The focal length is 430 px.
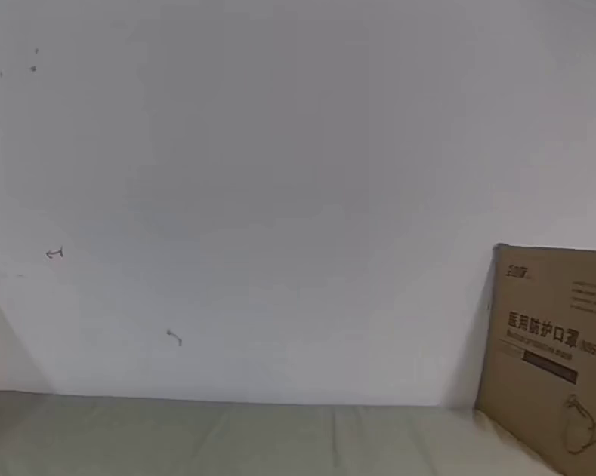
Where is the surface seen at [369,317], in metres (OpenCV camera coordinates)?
(0.196, 0.210, 1.156)

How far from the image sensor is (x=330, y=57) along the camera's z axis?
45.44 inches

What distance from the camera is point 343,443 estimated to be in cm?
85.2

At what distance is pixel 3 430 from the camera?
70.1cm

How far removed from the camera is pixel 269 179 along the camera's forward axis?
3.666 ft

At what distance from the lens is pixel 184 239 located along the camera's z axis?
3.532ft

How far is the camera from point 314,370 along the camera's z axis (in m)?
1.126

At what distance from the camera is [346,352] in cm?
114.3

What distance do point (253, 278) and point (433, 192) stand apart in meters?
0.557

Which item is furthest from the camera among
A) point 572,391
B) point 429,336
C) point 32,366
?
point 429,336

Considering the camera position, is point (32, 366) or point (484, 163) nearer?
point (32, 366)

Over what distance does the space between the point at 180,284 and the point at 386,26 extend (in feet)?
3.104

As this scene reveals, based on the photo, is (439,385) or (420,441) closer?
(420,441)

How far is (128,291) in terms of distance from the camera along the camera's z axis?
1.047 meters

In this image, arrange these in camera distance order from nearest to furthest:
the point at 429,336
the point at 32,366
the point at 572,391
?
the point at 572,391
the point at 32,366
the point at 429,336

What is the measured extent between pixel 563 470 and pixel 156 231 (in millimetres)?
1150

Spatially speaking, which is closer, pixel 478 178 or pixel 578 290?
pixel 578 290

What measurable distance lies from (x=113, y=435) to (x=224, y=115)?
832 mm

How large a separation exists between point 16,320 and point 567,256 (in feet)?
4.711

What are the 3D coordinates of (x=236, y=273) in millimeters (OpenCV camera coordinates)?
(-158, 90, 1096)

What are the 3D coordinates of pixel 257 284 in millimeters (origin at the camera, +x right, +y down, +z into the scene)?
(-103, 118, 1105)

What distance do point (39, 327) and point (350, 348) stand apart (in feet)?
2.825

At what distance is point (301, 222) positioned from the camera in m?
1.128
